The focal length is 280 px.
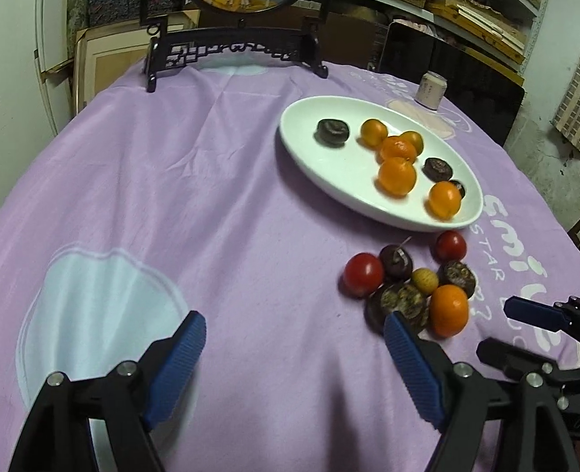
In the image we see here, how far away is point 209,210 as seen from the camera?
0.22 meters

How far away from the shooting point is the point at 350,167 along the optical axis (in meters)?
0.29

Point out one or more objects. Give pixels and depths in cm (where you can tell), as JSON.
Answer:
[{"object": "dark fruit", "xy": [400, 303], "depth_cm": 16.8}, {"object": "small pale can", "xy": [430, 89], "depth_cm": 52.9}, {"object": "purple cloth", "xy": [204, 180], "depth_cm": 24.4}, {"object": "white oval plate", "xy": [330, 175]}]

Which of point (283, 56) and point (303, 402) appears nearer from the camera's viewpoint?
point (303, 402)

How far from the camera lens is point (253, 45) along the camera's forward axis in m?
0.49

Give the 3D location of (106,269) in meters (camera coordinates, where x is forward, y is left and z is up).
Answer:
(0.162, 0.130, -0.023)

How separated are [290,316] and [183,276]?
7.5 centimetres

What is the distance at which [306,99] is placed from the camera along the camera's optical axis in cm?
32.6

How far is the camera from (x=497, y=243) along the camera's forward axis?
26.7 cm

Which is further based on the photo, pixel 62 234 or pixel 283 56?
pixel 283 56

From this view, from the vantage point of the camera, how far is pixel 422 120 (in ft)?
1.55

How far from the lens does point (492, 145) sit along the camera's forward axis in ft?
1.60

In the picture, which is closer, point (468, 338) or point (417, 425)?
point (417, 425)

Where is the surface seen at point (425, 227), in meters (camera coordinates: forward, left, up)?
(0.212, -0.114, 0.008)

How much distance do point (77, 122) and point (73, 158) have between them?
109mm

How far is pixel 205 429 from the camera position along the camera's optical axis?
0.377 feet

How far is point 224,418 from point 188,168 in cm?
22.0

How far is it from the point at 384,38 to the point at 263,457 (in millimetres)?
1458
